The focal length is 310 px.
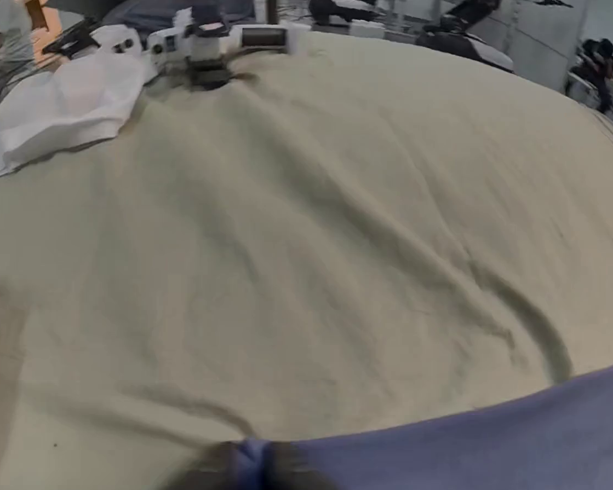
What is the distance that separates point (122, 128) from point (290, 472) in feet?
1.037

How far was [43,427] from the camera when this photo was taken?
86mm

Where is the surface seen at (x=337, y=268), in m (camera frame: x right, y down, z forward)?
(0.015, 0.011, 0.152)

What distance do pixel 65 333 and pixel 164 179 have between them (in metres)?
0.121

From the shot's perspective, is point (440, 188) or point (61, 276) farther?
point (440, 188)

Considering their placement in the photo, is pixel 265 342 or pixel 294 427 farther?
pixel 265 342

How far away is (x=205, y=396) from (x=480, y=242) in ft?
0.573

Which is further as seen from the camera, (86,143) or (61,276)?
(86,143)

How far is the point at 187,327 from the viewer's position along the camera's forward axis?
12.6 cm

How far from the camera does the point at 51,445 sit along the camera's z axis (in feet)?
0.267

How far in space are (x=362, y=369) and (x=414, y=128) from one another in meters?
0.231

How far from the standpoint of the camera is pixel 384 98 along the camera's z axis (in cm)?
31.4

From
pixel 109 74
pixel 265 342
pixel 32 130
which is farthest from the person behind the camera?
pixel 109 74

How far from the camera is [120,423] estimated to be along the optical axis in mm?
94

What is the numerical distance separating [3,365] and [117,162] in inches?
6.88

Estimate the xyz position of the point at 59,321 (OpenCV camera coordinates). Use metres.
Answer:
(-0.127, 0.034, 0.122)

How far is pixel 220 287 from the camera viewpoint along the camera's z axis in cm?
14.1

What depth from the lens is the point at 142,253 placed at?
0.154 meters

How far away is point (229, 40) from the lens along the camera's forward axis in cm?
38.7

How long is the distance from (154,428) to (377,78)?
16.65 inches

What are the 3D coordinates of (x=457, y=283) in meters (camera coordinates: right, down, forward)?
(0.080, 0.017, 0.153)

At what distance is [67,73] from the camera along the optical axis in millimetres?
263

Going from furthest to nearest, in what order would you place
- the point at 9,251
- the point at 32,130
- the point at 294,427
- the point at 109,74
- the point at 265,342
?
the point at 109,74 > the point at 32,130 > the point at 9,251 > the point at 265,342 > the point at 294,427
